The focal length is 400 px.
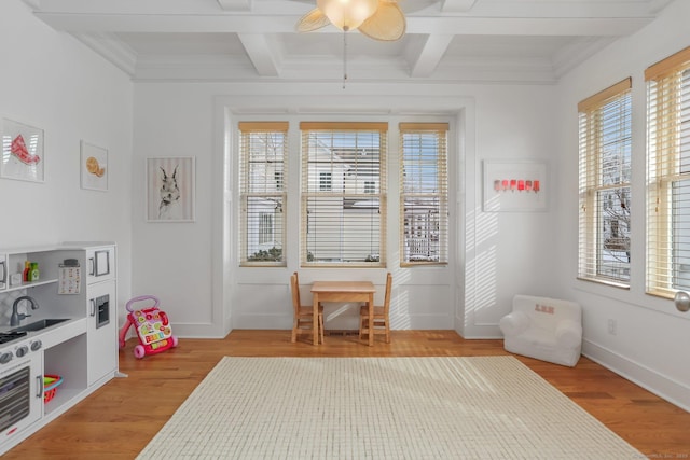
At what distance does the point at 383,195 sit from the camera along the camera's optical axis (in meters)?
4.86

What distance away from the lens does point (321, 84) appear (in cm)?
450

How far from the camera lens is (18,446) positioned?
2.34 meters

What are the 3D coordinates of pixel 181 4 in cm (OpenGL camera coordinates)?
(-125, 172, -309)

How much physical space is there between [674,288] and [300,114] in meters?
3.92

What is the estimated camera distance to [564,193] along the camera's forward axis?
14.1 feet

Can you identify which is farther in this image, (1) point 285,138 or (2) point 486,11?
(1) point 285,138

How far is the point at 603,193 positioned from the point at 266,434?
3572mm

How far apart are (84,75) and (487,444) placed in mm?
4387

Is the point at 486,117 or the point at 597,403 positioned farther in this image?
the point at 486,117

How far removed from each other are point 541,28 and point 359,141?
221 cm

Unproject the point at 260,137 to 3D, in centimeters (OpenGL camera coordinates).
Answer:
(-102, 112, -489)

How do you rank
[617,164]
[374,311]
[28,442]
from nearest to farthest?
[28,442] → [617,164] → [374,311]

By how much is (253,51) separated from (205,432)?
3.21 metres

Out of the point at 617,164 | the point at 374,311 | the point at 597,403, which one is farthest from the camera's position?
the point at 374,311

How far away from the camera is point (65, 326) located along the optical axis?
9.21 feet

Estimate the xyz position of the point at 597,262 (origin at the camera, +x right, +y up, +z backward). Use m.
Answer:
(2.42, -0.31, -3.87)

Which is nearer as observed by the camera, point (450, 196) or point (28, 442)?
point (28, 442)

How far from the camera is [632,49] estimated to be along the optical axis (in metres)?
3.36

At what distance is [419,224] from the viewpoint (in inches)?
193

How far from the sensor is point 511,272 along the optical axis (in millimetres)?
4512

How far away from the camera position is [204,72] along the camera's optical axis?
4430mm

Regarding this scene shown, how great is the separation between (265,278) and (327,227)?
95 centimetres
